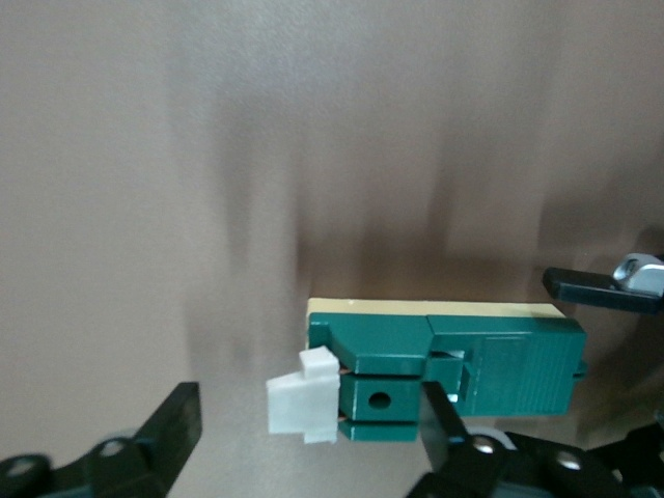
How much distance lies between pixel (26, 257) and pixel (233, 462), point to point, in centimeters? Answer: 15 centimeters.
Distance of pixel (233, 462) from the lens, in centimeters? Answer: 22 centimeters.
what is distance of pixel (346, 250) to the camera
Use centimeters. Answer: 19 centimeters.
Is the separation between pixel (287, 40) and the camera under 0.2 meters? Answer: Yep.
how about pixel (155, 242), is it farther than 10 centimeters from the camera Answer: Yep.
